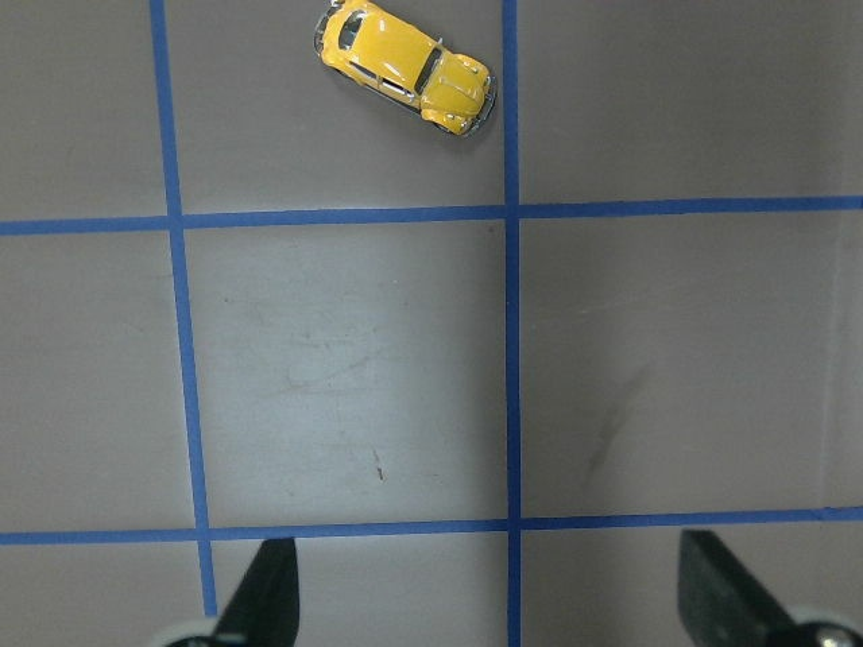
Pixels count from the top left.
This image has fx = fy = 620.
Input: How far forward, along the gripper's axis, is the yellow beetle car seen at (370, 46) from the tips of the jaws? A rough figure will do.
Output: about 27 cm
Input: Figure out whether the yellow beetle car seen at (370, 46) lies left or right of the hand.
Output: left
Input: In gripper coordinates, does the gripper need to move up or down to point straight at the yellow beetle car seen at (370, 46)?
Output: up
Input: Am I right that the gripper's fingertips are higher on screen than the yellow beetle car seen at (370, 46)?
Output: no
